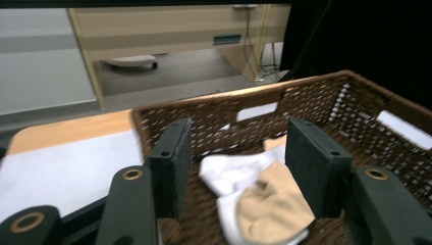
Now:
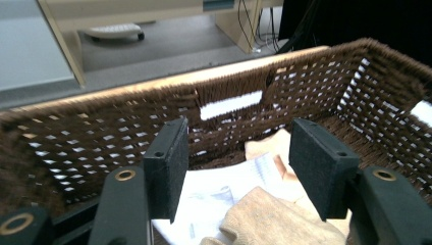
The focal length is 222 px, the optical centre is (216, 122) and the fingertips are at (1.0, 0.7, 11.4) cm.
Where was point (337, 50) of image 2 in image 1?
[326, 77]
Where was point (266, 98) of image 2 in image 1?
[279, 108]
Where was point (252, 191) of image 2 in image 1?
[274, 162]
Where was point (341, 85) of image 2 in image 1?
[331, 102]
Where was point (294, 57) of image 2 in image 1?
[298, 81]
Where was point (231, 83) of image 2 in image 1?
[258, 96]
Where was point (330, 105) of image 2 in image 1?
[324, 117]
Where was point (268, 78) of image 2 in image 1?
[281, 94]
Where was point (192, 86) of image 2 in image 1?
[235, 96]
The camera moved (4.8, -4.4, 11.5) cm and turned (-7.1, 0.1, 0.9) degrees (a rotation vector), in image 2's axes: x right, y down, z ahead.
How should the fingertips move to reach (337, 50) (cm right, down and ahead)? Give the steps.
In image 1: (326, 77)
Lens distortion: small
Corrected for the turn = (326, 77) rotated by (7.1, -0.1, -0.9) degrees = (328, 46)
Shift in x = 328 - 337 = -9 px, too small to triangulate
Depth: about 25.7 cm
Right of the camera: about 14.2 cm
Down from the camera: about -8.4 cm
From the fingertips = (right, down, depth) - fingertips = (14.2, -8.4, 25.7) - (1.0, 0.7, 11.4) = (13.2, -9.1, 14.3) cm
Is that point where the fingertips would close? no
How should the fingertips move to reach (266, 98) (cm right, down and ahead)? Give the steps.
In image 1: (279, 108)
Lens distortion: small
Corrected for the turn = (279, 108) rotated by (7.1, -0.1, -0.9) degrees = (279, 79)
Shift in y = 79 - 98 = -19 px
Pixels from centre = 79 - 122 = -43 px
Depth = (focal length * move down - pixels from centre * move ahead) / shift = (222 * (-4.4) - (-43) * 11.5) / (-19) = (-976.8 - (-494.5)) / (-19) = -482.3 / (-19) = 25.4 cm
Right of the camera = (x - centre x) * depth / focal length = (266 - 216) * 25.4 / 222 = 5.7 cm
Down from the camera = (y - centre y) * depth / focal length = (98 - 122) * 25.4 / 222 = -2.7 cm
From the fingertips = (right, down, depth) - fingertips = (5.7, -2.7, 25.4) - (1.0, 0.7, 11.4) = (4.7, -3.4, 14.0) cm
Is that point where the fingertips would close? no
